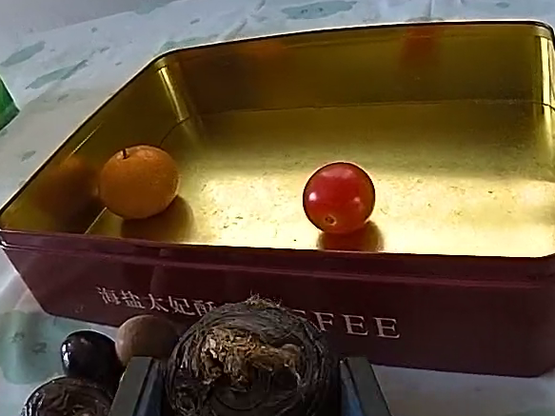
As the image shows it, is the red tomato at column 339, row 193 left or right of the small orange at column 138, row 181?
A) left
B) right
B
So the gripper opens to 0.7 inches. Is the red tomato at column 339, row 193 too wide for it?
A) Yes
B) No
A
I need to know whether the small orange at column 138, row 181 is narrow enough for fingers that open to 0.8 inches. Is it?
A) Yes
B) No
B
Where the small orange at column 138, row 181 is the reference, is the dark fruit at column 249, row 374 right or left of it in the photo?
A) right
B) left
A
